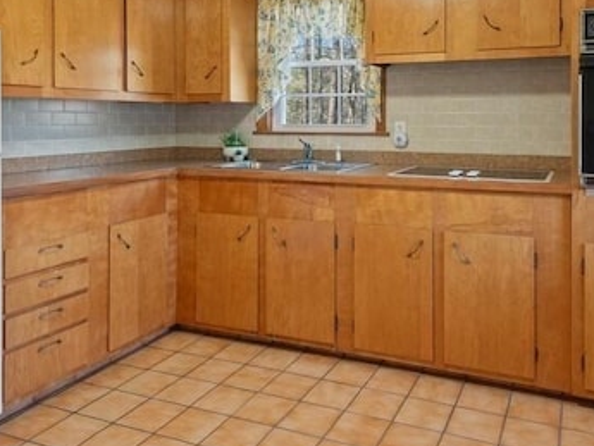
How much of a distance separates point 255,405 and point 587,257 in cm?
155

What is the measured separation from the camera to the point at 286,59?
362 cm

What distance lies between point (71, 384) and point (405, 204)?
5.79 feet

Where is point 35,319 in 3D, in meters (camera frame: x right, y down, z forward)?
(-1.09, 0.39, 2.70)

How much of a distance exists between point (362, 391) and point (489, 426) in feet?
1.99

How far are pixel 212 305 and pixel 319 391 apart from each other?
0.93m

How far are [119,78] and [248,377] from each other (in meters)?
1.74

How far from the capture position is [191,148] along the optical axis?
4152 mm

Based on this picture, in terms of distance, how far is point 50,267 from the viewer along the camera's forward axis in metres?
2.75

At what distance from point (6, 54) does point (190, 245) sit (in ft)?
4.34

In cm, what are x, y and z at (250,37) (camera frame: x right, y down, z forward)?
(-29, -119, 366)

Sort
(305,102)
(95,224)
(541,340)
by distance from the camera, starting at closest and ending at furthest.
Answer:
(541,340) < (95,224) < (305,102)

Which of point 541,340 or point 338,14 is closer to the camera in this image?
point 541,340

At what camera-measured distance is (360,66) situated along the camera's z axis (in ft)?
11.4

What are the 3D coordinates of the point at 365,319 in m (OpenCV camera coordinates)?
(0.36, 0.48, 2.94)

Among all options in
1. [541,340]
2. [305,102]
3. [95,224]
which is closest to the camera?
[541,340]

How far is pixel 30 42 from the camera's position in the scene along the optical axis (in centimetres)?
281

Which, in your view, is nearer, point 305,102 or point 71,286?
point 71,286

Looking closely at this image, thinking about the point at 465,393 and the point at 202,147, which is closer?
the point at 465,393

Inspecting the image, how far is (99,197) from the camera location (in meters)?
2.95

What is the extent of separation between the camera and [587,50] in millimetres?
2144

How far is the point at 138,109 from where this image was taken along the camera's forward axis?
3928 millimetres

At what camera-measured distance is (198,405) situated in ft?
8.78
